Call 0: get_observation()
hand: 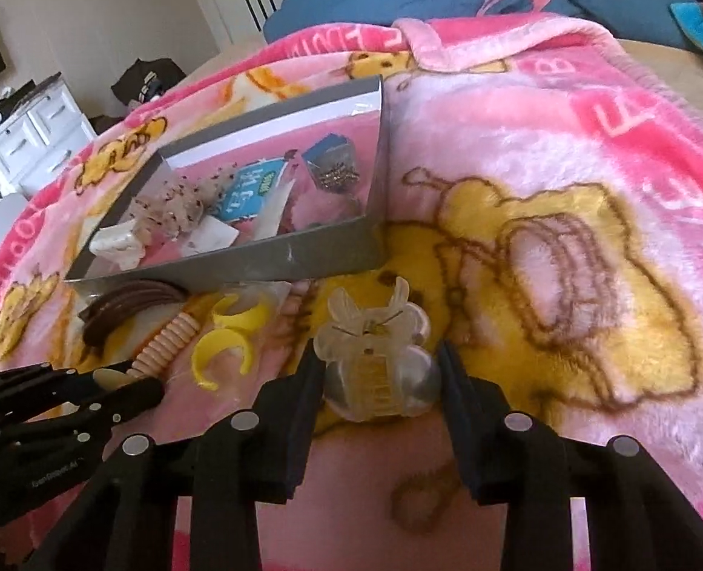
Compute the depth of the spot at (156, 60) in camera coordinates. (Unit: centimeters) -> 181 centimetres.
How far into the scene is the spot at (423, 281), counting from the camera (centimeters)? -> Around 19 centimetres.
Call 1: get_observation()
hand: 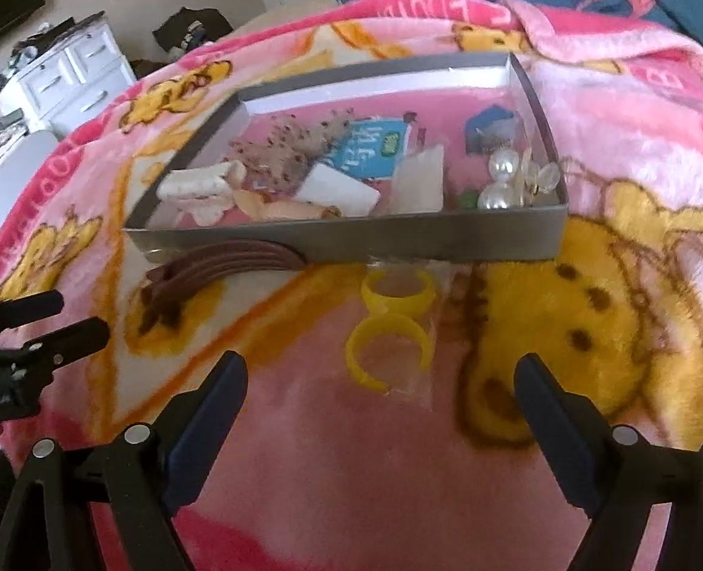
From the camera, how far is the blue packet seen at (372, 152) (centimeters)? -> Looks like 27 centimetres.
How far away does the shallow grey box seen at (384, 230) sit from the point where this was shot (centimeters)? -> The shallow grey box seen at (384, 230) sits about 19 centimetres away.
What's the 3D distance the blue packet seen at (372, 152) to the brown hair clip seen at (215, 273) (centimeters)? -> They're about 15 centimetres apart.
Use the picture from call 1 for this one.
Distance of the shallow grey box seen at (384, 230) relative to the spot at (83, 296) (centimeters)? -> approx 27 centimetres
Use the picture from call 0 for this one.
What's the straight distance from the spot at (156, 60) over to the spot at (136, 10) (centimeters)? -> approx 63 centimetres
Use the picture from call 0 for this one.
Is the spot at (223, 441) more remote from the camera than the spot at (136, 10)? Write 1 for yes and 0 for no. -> 0
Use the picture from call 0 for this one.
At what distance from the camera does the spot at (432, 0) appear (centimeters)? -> The camera is 43 centimetres from the spot at (432, 0).
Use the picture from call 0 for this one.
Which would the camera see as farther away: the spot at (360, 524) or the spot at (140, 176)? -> The spot at (140, 176) lies farther out.
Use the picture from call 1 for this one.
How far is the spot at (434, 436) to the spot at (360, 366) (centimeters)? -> approx 4 centimetres
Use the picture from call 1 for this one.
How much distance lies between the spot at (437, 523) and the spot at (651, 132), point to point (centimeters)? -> ~31 centimetres
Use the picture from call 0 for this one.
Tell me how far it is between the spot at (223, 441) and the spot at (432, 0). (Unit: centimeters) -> Looks like 59 centimetres.
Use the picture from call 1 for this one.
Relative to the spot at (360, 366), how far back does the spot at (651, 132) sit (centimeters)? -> By about 5 centimetres.
